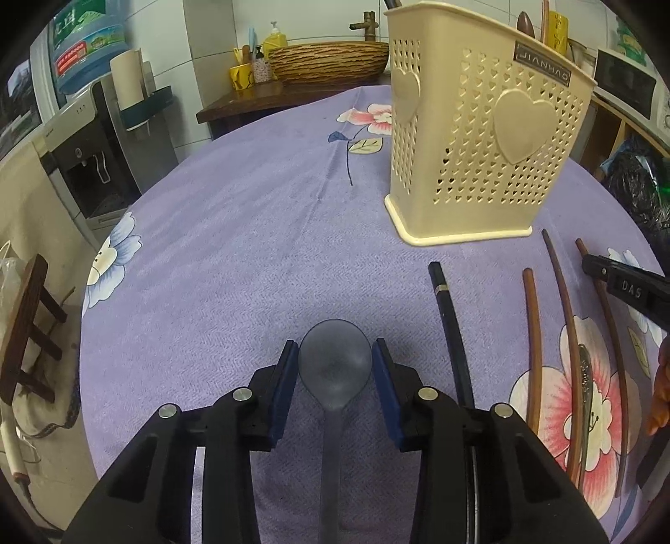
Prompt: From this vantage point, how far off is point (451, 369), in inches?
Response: 4.8 inches

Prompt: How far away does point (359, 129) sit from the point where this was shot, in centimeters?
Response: 30.3 centimeters

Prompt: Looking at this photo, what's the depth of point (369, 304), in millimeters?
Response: 148 millimeters

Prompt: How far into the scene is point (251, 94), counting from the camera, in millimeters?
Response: 600 millimeters

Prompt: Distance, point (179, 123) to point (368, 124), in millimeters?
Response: 720 millimeters

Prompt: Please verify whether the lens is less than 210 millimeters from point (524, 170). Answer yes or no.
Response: yes

